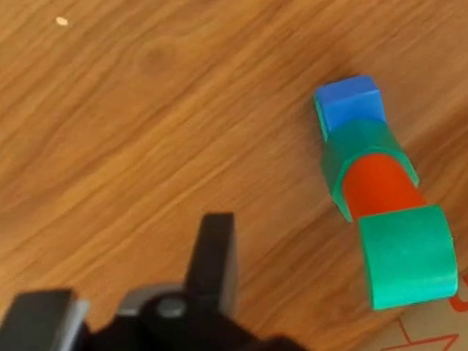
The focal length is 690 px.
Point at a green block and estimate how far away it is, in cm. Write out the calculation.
Position in the image: (406, 238)
Endpoints: (401, 210), (417, 302)
Size in pixels = √((417 - 401)² + (302 - 210)²) = 93 px
True size ≈ 3.3 cm
Distance = focal length × true size / size in pixels = 690 × 3.3 / 93 = 24.5 cm
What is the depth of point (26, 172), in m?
0.379
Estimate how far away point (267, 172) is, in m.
0.392
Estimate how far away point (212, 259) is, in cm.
13.1
